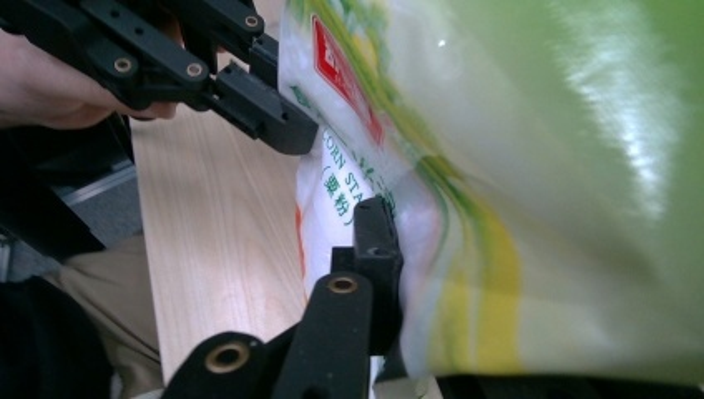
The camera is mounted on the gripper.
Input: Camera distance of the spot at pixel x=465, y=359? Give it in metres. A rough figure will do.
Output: Close to 0.06 metres.
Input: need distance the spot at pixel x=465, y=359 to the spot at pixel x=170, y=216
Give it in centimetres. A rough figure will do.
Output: That's roughly 25 centimetres.
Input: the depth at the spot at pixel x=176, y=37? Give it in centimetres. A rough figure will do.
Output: Around 17 centimetres.
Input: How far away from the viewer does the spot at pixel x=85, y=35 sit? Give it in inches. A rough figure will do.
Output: Roughly 5 inches from the viewpoint.
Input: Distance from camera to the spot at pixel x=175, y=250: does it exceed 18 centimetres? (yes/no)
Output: Yes
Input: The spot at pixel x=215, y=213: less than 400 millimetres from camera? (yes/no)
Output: Yes
